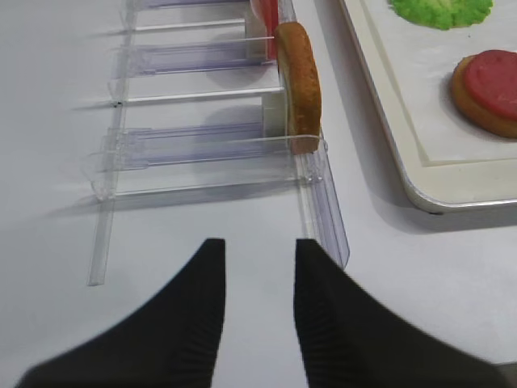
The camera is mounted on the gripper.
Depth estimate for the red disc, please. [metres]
~0.353 meters
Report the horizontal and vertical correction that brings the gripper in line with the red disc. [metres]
0.206 meters right, 0.025 meters up
